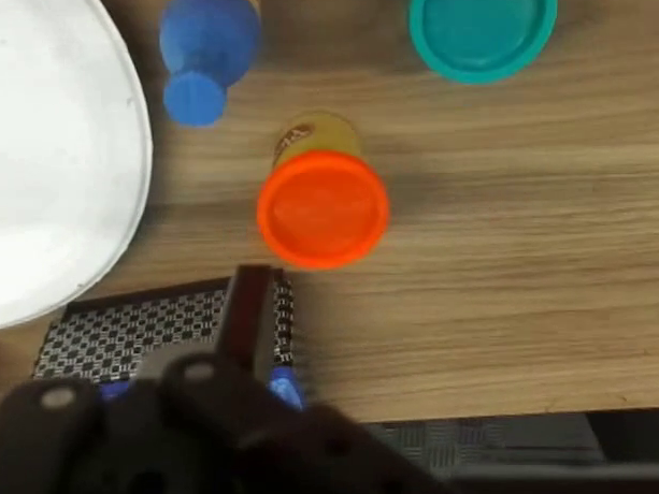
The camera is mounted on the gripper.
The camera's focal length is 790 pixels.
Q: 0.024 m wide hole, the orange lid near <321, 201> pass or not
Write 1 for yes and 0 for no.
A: 0
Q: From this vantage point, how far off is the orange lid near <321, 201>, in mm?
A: ~300 mm
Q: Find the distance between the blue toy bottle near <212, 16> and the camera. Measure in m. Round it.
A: ~0.24 m
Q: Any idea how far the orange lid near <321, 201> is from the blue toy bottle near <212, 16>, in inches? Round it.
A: ~3 in
